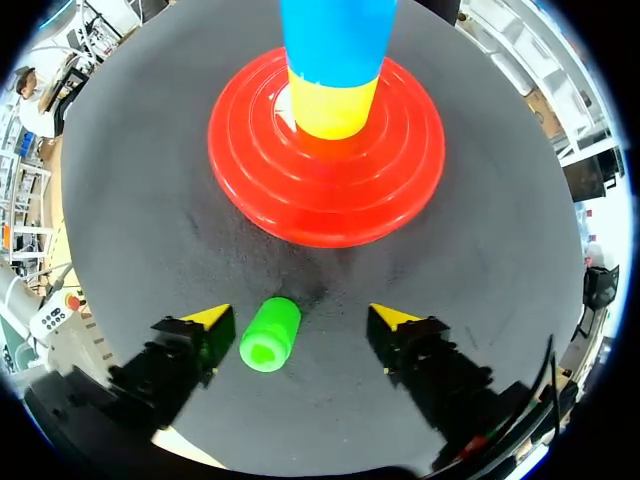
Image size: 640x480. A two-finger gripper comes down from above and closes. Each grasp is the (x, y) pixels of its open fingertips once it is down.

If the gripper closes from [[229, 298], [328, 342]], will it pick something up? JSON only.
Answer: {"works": true}

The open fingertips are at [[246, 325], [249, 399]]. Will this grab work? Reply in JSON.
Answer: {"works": false, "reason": "finger_hits_object"}

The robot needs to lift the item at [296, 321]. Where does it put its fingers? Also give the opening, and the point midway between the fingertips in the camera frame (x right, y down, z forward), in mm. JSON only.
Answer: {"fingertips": [[239, 308], [312, 343]], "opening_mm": 47, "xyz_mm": [-18, 53, 112]}

